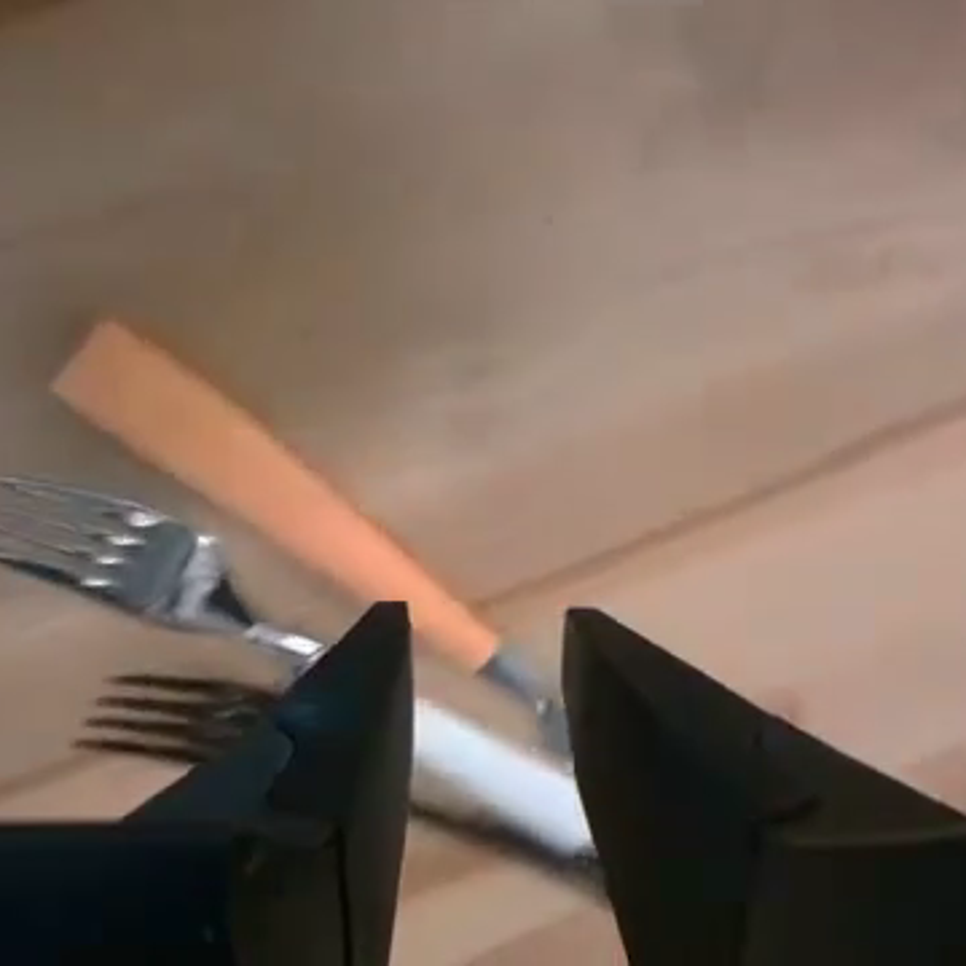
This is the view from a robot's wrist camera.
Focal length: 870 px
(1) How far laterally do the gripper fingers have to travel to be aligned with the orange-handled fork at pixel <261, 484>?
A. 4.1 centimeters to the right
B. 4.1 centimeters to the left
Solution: B.
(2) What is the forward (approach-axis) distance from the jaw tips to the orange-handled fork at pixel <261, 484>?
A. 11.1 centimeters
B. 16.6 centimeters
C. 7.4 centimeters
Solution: C.
